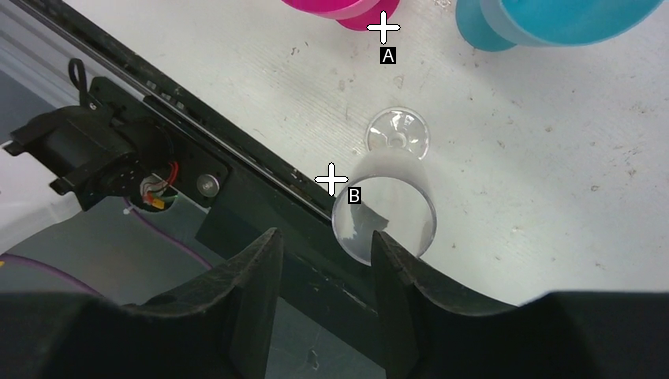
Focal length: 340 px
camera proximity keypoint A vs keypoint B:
Keypoint A
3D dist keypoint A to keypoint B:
169mm
